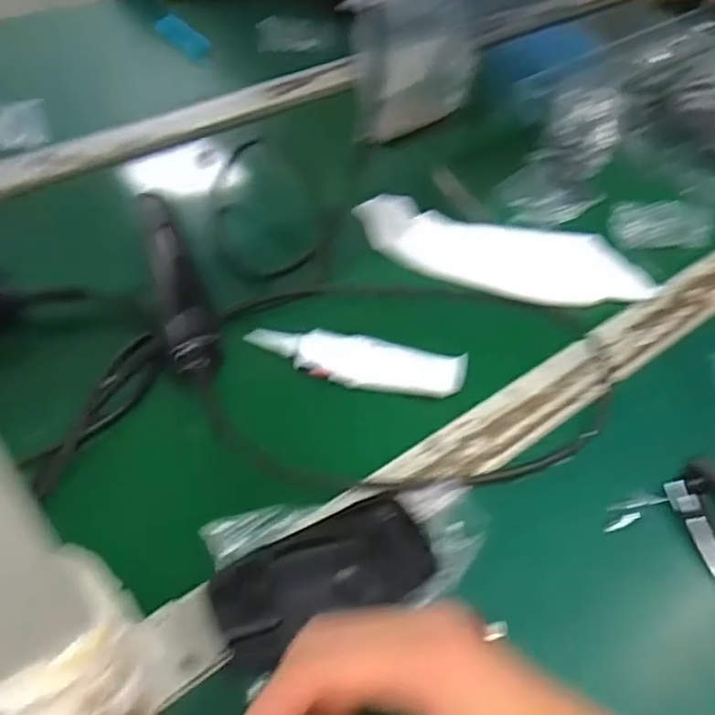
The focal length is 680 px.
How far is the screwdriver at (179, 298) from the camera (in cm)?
47.5
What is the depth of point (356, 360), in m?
0.453
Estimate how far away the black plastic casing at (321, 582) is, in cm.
35.0
